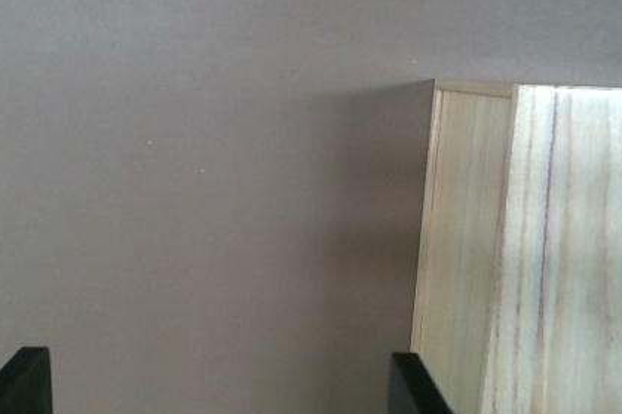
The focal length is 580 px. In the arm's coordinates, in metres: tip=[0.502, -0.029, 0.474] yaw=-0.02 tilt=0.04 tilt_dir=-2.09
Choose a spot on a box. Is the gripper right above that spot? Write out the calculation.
Box: at (609, 281)
Spot straight below the gripper: (257, 169)
Offset right in the picture ≈ 0.273 m
Offset up in the picture ≈ -0.066 m
Picture right, in the arm's axes = (cos(yaw), sin(yaw)) = (cos(-0.02), sin(-0.02)) = (1.000, -0.020)
Picture up, in the arm's axes = (-sin(yaw), cos(yaw)) = (0.020, 1.000)
Move = offset right × picture right + offset up × picture up = 0.273 × (1.000, -0.020) + (-0.066) × (0.020, 1.000) = (0.272, -0.071) m
New position = tip + move = (0.502, -0.029) + (0.272, -0.071) = (0.774, -0.100) m
Length of the move = √(0.272² + (-0.071)²) = 0.281 m
Lined up (within 0.02 m)? 0.281 ≥ 0.02, so no
